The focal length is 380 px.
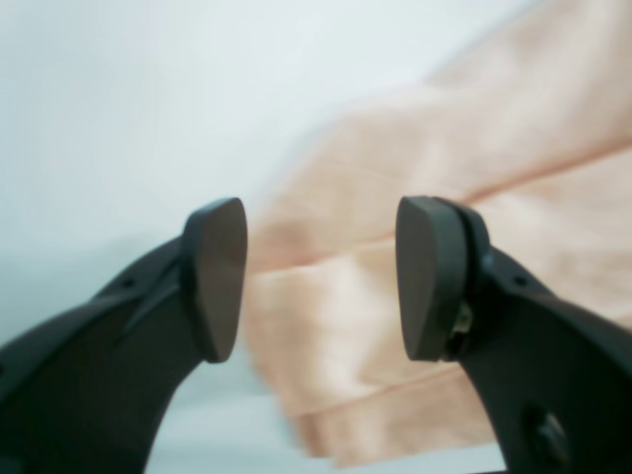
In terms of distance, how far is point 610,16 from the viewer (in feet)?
0.448

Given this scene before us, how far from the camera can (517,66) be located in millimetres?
149

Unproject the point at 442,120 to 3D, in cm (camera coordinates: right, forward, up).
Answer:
(5.4, 16.2, 5.0)

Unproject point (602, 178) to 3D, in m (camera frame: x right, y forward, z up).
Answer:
(0.117, 0.152, 0.024)

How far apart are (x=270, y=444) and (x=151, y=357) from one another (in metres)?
0.199

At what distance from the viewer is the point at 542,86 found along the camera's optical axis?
148 millimetres

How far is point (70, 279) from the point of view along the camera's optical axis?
0.899 feet

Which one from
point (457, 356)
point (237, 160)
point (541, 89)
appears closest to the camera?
point (457, 356)

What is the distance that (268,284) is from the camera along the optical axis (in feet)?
0.710

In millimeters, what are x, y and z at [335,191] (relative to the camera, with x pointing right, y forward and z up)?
(10, 188, 22)

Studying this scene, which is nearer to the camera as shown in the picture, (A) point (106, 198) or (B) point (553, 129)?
(B) point (553, 129)

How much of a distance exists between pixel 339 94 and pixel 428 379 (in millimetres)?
149

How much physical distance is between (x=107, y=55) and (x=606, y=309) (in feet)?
0.937

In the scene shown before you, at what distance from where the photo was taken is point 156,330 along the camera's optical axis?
81 mm

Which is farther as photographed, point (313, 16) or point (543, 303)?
point (313, 16)

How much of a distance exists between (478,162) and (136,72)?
18.6cm

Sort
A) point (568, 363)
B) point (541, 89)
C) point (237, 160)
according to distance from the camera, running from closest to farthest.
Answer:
point (568, 363) → point (541, 89) → point (237, 160)

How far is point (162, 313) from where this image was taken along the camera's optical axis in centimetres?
8.2

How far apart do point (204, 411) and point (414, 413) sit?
144 mm

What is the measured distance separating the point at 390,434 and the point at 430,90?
0.181 m

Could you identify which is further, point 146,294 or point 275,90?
point 275,90

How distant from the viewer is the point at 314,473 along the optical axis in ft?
0.788

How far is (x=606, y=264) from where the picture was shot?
0.159m
